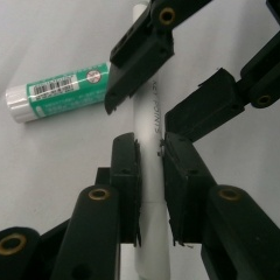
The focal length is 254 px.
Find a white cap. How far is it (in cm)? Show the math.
Pixel: (19, 104)
Edges: (13, 88), (26, 121)
Size in pixels = sqrt((26 - 13)^2 + (121 - 88)^2) = 35 px
True size: about 2.4 cm
Depth = focal length * true size / size in pixels = 254 * 2.4 / 35 = 17.4 cm
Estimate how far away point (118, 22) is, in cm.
21.4
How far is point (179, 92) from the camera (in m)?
0.19
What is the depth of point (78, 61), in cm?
20.3
